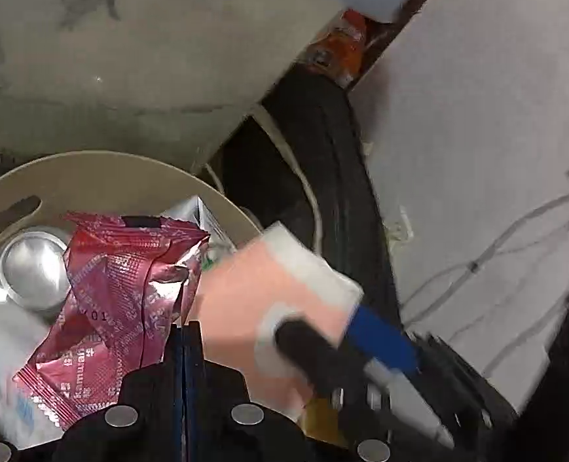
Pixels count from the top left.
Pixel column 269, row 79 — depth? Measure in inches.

Estimated at 9.9 inches.

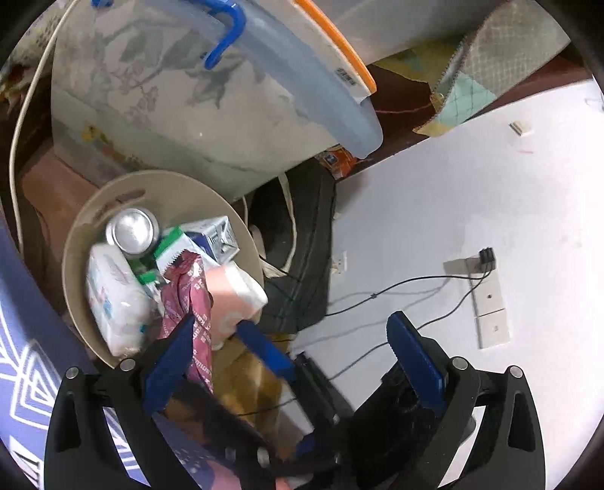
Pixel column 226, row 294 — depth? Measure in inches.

Estimated at 8.1 inches.

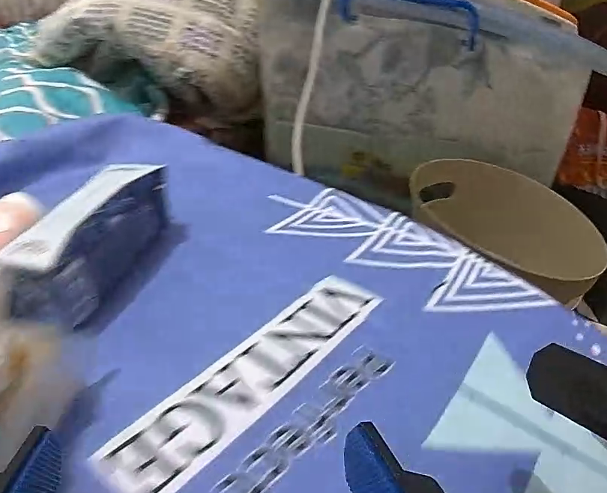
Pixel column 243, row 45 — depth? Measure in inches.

Estimated at 23.6 inches.

